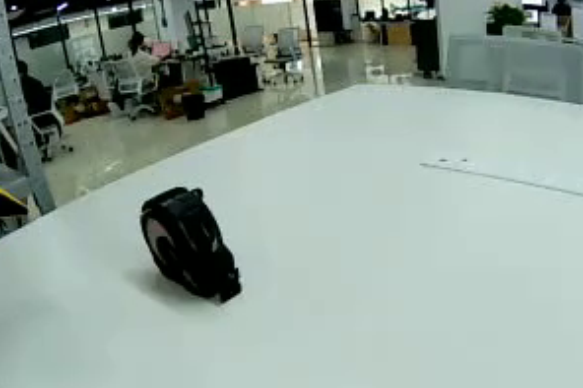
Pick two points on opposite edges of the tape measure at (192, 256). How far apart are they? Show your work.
Actual span: about 9.9 cm
Endpoints: (163, 194), (211, 297)
Span in the image = sqrt((211 - 163)^2 + (297 - 194)^2) = 114 px
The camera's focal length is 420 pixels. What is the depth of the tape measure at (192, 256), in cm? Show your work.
Distance from the camera = focal length * actual span / span in the image = 420 * 9.9 / 114 = 36.5 cm
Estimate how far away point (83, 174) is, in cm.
327.6
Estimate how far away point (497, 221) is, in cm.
39.2
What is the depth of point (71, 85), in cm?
496.3
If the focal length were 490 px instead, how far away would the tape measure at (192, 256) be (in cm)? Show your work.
Distance from the camera = focal length * actual span / span in the image = 490 * 9.9 / 114 = 42.6 cm
